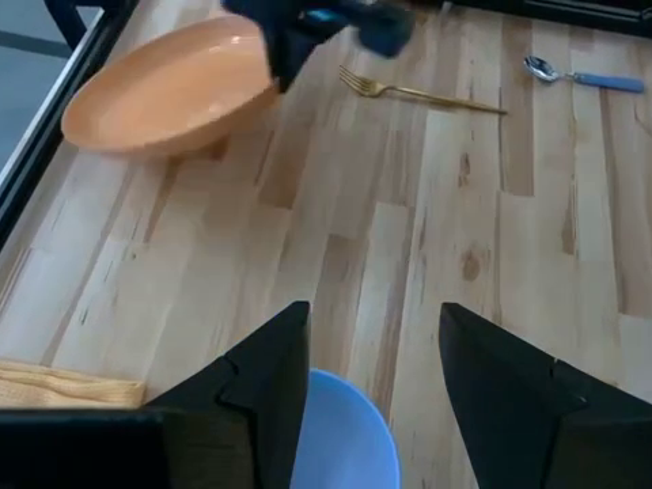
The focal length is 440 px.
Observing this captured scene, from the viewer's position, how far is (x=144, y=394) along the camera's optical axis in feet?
1.301

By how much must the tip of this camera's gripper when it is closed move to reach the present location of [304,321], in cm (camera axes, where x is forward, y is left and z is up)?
(-1.2, 1.9, 0.3)

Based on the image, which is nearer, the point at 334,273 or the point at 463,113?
the point at 334,273

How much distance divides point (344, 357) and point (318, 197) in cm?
17.8

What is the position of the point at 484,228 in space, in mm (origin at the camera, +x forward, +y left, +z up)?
(481, -176, 17)

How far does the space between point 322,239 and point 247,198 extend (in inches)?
3.76

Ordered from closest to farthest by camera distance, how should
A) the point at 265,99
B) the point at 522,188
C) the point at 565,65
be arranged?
the point at 265,99 → the point at 522,188 → the point at 565,65

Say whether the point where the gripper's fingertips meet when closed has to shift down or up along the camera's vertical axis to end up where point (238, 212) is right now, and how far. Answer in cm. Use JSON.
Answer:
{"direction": "up", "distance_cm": 5.5}

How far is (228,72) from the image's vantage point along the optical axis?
501mm

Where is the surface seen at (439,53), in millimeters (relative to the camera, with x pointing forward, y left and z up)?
(597, -156, 262)

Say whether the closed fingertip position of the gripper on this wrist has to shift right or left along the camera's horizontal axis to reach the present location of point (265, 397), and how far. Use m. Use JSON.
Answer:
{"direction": "left", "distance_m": 0.023}

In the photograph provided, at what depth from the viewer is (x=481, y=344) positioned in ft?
0.264

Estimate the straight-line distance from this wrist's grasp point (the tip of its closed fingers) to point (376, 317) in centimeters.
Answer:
33.1

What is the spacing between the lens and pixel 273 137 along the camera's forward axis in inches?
20.67

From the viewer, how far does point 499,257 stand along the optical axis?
466mm

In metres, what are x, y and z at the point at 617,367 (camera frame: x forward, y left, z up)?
(0.419, -0.288, -0.121)

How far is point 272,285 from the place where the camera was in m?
0.445

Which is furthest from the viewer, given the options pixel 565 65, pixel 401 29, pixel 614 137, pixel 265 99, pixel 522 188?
pixel 565 65

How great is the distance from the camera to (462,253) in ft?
1.533

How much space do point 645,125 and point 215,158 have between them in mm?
549

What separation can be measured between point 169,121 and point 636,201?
21.41 inches

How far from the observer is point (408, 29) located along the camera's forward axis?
0.334m

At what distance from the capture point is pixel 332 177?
504 millimetres

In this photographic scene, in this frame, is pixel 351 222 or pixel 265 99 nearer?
pixel 265 99

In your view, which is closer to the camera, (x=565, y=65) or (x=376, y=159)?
(x=376, y=159)

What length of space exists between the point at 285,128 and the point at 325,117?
2.00 inches

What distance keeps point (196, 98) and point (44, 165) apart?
18.3cm
